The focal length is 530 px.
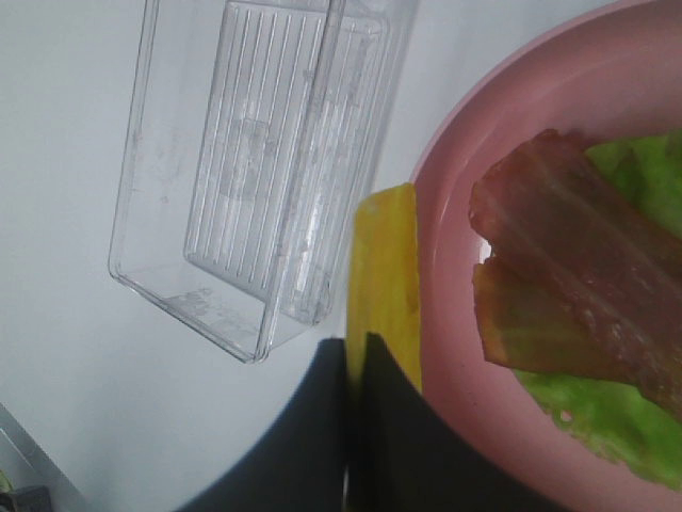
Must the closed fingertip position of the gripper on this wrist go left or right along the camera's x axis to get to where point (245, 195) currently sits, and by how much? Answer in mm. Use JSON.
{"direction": "left", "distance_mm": 59}

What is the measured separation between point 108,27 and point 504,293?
14.15 inches

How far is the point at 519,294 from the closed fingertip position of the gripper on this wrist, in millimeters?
106

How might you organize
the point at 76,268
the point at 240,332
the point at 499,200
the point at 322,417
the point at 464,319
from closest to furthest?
the point at 322,417, the point at 499,200, the point at 464,319, the point at 240,332, the point at 76,268

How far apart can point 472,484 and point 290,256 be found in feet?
0.82

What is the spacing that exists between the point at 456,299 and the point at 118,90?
30.3 centimetres

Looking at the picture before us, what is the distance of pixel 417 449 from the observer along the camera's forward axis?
74mm

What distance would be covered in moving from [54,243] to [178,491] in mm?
235

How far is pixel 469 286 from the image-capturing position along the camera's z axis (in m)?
0.24

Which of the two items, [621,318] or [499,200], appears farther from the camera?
[499,200]

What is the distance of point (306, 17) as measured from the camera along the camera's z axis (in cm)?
29.4

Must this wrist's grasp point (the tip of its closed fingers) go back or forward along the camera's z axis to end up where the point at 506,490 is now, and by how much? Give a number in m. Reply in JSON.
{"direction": "back", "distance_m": 0.057}

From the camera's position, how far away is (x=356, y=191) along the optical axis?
28.3 cm

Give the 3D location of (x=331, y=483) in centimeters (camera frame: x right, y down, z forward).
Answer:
(-0.1, 3.2, 7.0)

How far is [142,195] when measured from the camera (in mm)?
346

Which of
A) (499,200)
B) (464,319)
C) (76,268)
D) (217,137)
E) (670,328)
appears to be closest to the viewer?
(670,328)

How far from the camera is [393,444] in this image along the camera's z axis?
76 millimetres

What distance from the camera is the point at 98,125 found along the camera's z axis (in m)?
0.42

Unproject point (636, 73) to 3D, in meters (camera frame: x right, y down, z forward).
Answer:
(0.111, -0.061, 0.202)

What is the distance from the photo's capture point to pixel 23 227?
49.8cm

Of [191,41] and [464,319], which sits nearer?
[464,319]

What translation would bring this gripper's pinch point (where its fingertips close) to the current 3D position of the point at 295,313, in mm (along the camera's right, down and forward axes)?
(-26, 13, 188)

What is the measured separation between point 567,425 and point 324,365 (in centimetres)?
13.3

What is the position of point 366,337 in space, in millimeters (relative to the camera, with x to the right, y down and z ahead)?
(5, 22, 115)

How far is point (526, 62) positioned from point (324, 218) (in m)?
0.13

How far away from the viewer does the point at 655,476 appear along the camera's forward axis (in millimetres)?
178
